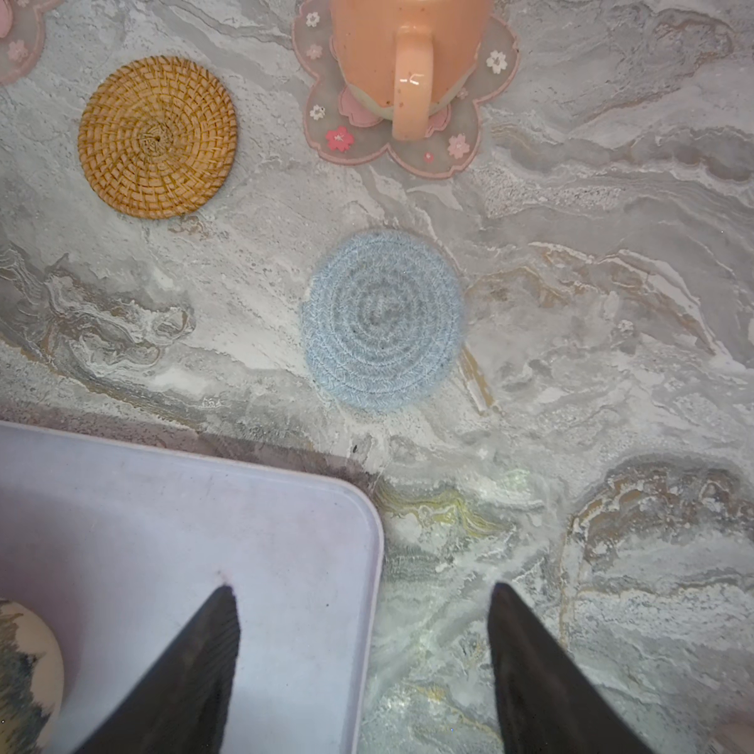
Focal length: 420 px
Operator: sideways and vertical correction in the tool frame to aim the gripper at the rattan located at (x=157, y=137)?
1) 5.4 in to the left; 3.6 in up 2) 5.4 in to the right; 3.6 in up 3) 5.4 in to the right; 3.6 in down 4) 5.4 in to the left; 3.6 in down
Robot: 1)
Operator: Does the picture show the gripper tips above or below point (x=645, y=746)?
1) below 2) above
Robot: 2)
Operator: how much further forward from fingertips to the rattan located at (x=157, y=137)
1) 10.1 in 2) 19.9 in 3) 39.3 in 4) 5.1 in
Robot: 1)
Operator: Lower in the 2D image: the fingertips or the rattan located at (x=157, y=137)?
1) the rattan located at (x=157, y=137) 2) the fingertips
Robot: 2)
